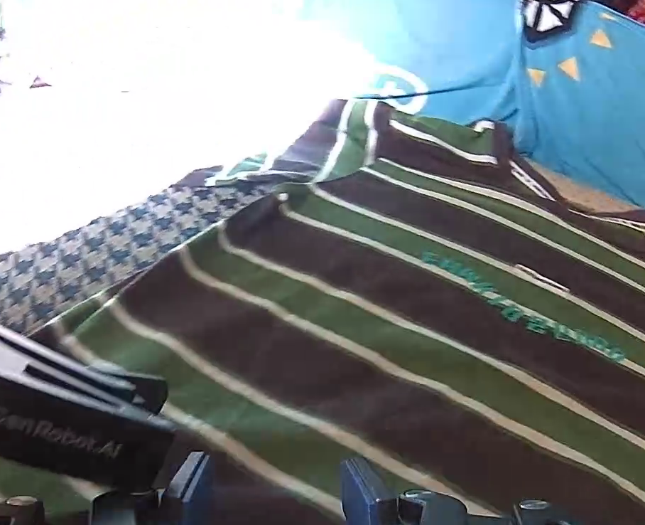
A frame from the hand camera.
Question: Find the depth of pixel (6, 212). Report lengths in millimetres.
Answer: roughly 358 millimetres

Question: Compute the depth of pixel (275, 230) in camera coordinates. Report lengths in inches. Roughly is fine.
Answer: roughly 14 inches

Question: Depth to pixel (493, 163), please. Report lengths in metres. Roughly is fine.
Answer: roughly 0.43 metres

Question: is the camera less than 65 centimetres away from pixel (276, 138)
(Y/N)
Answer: Y

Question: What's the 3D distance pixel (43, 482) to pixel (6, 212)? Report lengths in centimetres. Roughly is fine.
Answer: roughly 26 centimetres

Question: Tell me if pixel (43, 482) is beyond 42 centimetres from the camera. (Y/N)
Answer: N

